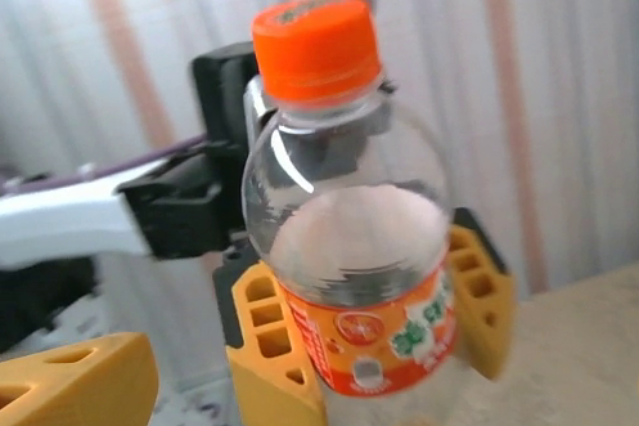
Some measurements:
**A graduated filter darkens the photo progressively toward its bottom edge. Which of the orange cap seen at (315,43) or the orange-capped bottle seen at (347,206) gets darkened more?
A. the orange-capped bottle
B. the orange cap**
A

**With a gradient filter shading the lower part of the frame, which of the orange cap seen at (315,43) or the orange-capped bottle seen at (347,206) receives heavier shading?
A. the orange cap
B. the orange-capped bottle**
B

